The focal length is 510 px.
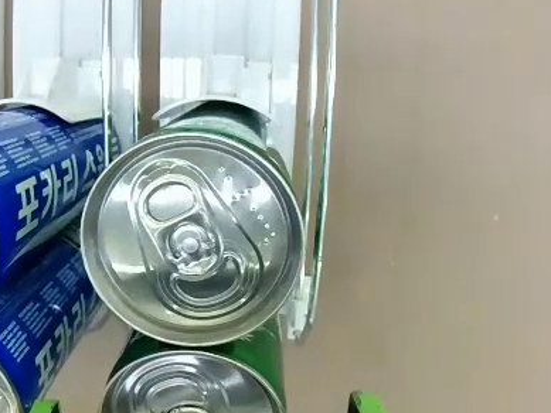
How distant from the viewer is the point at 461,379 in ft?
0.954

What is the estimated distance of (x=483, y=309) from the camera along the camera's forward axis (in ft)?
0.914

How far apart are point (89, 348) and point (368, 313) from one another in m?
0.161

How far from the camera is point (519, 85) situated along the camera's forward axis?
24.7cm

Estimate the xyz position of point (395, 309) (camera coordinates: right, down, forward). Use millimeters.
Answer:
(67, 55, 276)

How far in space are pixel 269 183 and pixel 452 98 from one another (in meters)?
0.170

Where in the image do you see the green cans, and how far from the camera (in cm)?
[190, 236], 11.4 cm

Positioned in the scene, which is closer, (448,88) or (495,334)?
(448,88)

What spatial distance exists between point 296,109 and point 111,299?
0.156 meters

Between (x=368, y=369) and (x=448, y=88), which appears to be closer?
(x=448, y=88)

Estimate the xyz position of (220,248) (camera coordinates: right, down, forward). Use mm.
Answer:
(-12, 9, 115)

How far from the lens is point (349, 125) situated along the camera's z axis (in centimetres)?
25.0

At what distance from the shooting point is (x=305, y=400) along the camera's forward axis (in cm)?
29.0

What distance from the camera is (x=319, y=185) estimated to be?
10.04 inches

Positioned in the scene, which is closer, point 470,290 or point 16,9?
point 16,9

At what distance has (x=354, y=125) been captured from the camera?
25.0cm

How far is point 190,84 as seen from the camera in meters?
0.237

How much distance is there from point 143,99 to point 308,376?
0.177 meters
